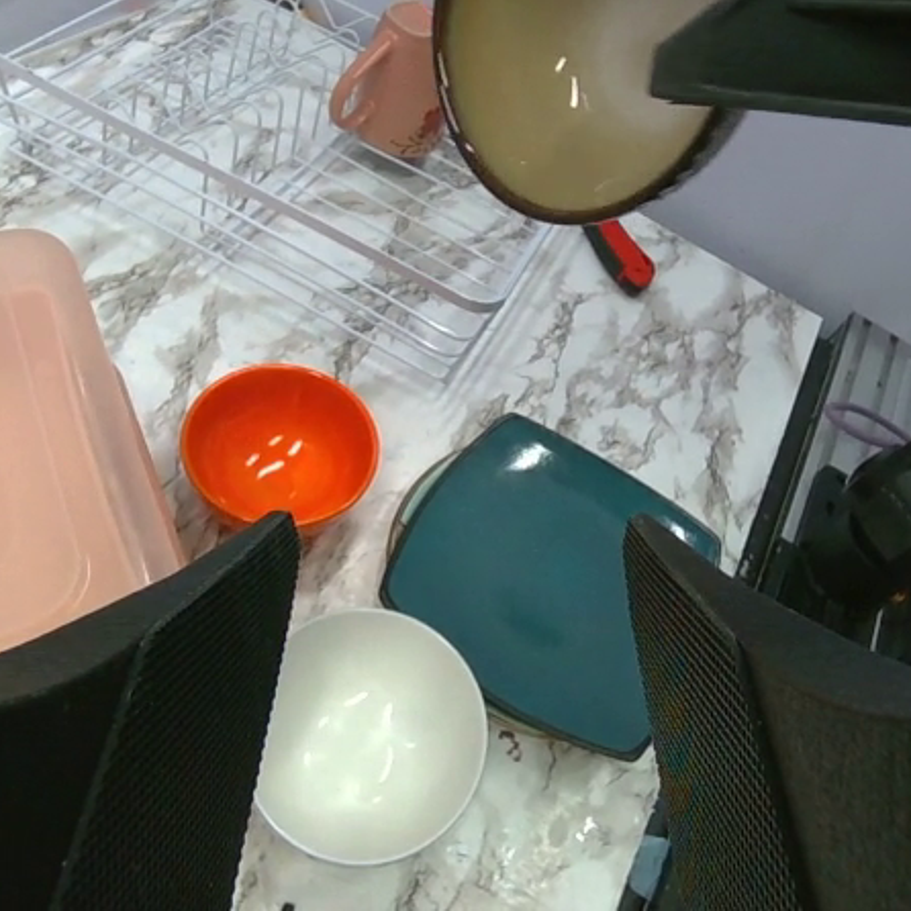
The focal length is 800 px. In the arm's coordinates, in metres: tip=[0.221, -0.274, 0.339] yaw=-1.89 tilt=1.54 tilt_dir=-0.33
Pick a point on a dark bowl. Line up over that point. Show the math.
Dark bowl: pixel (554, 21)
Going straight down, the gripper lands at: (329, 844)
Error right in the image ≈ 0.024 m
Error up in the image ≈ 0.184 m
Image right, in the arm's axes = (cos(yaw), sin(yaw)) = (cos(-1.89), sin(-1.89)) = (-0.314, -0.949)
Image up, in the arm's axes = (-sin(yaw), cos(yaw)) = (0.949, -0.314)
Move = error right * image right + error up * image up = 0.024 * (-0.314, -0.949) + 0.184 * (0.949, -0.314) = (0.167, -0.081) m
Target = tip + move = (0.221, -0.274) + (0.167, -0.081) = (0.388, -0.355) m
Length of the move = sqrt(0.167^2 + (-0.081)^2) = 0.186 m
Lined up already (within 0.02 m)? 0.186 >= 0.02, so no
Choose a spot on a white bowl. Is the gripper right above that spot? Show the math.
White bowl: pixel (376, 742)
Going straight down, the gripper lands at: (329, 844)
Error right in the image ≈ 0.022 m
Error up in the image ≈ 0.059 m
Image right, in the arm's axes = (cos(yaw), sin(yaw)) = (cos(-1.89), sin(-1.89)) = (-0.314, -0.949)
Image up, in the arm's axes = (-sin(yaw), cos(yaw)) = (0.949, -0.314)
Move = error right * image right + error up * image up = 0.022 * (-0.314, -0.949) + 0.059 * (0.949, -0.314) = (0.049, -0.039) m
Target = tip + move = (0.221, -0.274) + (0.049, -0.039) = (0.270, -0.313) m
Length of the move = sqrt(0.049^2 + (-0.039)^2) = 0.063 m
Lined up (within 0.02 m)? 0.063 >= 0.02, so no
